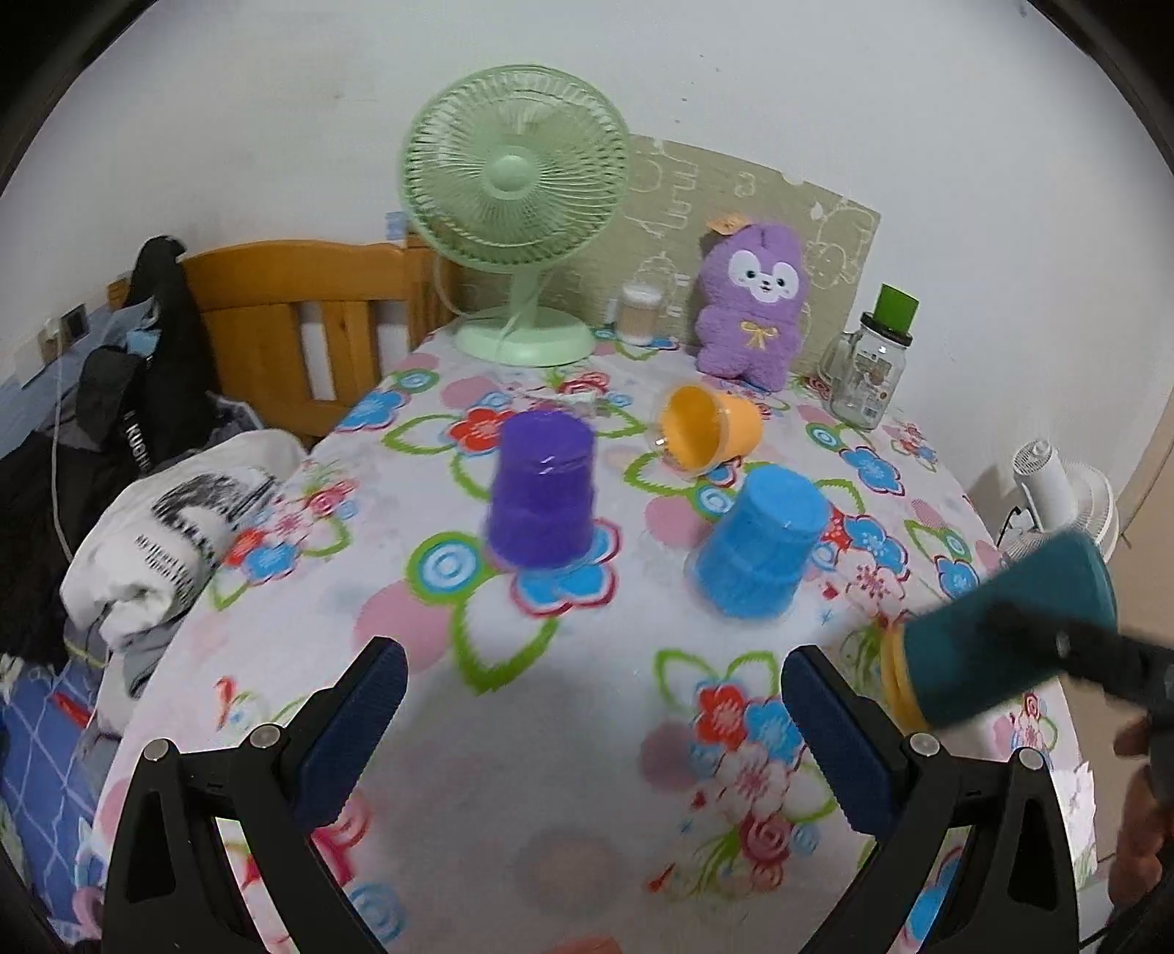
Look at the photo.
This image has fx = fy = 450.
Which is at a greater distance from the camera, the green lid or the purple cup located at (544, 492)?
the green lid
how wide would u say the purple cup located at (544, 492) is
2.2 inches
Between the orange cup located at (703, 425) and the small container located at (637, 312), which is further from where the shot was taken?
the small container
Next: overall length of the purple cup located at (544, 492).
3.6 inches
